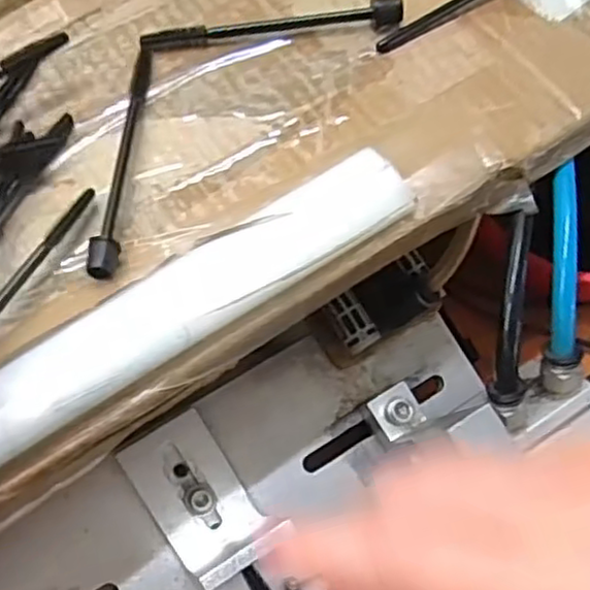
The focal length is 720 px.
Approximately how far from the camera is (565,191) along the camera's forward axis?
0.904 ft

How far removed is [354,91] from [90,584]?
0.216 meters

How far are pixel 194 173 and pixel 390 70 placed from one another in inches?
3.36

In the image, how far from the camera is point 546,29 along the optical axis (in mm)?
296

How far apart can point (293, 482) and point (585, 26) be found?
0.699 feet

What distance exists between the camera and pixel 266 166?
0.850 ft

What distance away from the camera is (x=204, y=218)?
25.0 cm

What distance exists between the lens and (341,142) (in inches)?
10.44

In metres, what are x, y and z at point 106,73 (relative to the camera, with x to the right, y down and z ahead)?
(-0.072, -0.083, 0.280)

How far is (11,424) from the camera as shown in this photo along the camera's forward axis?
20.2 cm

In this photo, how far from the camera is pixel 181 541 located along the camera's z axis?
27.7cm

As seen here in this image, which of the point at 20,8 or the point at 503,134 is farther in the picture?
the point at 20,8

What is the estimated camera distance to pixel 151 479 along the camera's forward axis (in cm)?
28.1

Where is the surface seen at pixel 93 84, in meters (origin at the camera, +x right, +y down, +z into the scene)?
(-0.077, -0.079, 0.278)

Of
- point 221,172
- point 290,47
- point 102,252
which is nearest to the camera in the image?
point 102,252

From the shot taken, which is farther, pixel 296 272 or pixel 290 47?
pixel 290 47

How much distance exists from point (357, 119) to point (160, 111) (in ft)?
0.238

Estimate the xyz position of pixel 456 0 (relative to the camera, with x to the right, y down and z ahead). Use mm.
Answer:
(62, -113, 298)

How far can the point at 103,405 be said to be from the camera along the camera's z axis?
0.216m

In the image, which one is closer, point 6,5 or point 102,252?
point 102,252

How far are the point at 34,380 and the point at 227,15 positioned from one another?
6.59 inches

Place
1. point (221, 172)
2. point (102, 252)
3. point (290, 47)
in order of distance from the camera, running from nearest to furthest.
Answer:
1. point (102, 252)
2. point (221, 172)
3. point (290, 47)

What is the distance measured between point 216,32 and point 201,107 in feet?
0.124
